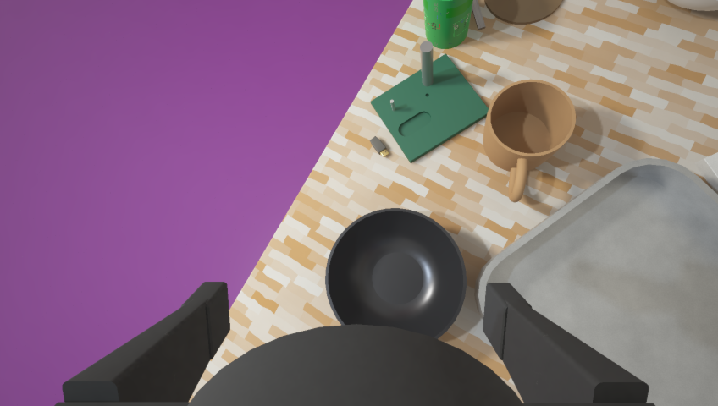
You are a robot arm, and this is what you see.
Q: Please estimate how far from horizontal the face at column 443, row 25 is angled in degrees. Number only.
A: 89
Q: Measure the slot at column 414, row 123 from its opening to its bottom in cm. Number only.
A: 0.4
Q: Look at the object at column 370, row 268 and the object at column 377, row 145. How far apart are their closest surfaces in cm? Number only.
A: 7.8
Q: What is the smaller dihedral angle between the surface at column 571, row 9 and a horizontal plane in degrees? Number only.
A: 0
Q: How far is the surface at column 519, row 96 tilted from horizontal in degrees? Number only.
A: 87
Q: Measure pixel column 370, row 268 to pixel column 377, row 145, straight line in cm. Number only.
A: 14.0
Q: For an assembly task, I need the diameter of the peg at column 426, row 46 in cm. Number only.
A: 1.3
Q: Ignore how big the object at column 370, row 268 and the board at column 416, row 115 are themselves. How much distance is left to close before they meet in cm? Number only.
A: 7.1
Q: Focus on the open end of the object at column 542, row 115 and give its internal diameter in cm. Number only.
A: 7.2
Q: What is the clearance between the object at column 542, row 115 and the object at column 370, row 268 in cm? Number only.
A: 6.9
